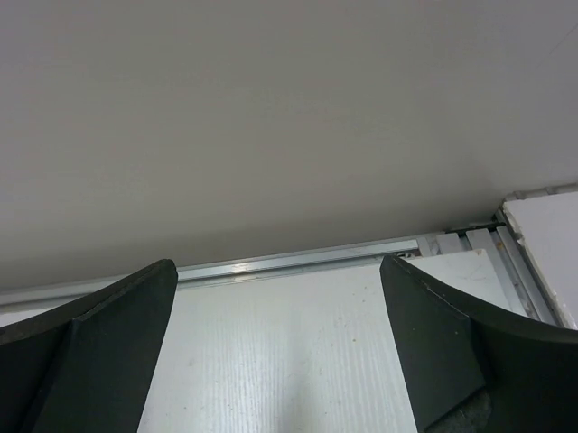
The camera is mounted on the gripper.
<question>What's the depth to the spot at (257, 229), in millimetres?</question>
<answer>Depth: 339 mm.</answer>
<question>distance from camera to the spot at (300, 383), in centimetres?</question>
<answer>27 cm from the camera.</answer>
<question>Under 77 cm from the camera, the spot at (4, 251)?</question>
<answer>Yes</answer>
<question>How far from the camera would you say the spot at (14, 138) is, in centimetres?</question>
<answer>Close to 23 cm.</answer>
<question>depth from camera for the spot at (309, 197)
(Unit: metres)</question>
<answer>The camera is 0.31 m from the spot at (309, 197).</answer>
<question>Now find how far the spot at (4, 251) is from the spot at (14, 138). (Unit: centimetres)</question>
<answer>approx 16 cm</answer>
